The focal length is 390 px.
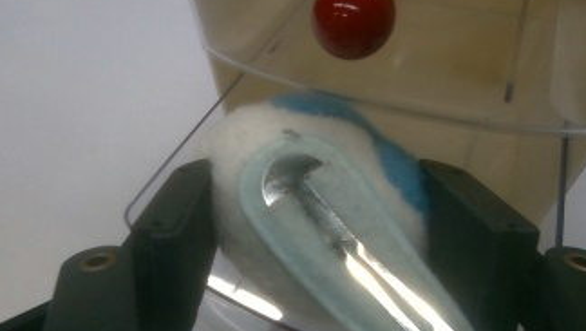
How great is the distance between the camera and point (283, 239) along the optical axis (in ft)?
0.244

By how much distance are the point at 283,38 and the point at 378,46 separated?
0.066m

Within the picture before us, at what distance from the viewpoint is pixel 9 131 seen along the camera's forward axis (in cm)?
27.8

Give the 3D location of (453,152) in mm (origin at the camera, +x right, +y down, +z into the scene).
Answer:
(84, -7, 210)

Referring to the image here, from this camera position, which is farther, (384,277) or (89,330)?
(384,277)

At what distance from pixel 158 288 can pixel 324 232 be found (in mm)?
32

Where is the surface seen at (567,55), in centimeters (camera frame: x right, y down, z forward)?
(8.6, -3.5, 12.5)

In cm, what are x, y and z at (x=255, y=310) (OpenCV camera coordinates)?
(-1.8, 6.9, 18.6)

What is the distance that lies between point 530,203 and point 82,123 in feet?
0.924

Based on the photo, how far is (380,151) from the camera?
88 millimetres

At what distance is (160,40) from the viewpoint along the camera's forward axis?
338mm

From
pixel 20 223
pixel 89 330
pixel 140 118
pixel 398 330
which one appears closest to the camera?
pixel 89 330

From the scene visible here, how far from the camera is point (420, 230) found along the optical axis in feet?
0.287

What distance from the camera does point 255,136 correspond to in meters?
0.084

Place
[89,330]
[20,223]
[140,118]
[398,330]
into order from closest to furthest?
[89,330], [398,330], [20,223], [140,118]

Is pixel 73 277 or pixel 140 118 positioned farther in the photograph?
pixel 140 118

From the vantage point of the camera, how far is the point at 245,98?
0.164m

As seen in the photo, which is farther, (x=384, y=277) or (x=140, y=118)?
(x=140, y=118)

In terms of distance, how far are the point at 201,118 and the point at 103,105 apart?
0.261ft

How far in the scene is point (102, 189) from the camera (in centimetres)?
24.0

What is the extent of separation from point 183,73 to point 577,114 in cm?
26.4

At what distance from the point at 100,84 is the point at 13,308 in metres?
0.176

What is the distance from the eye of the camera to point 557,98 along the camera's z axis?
11.5cm
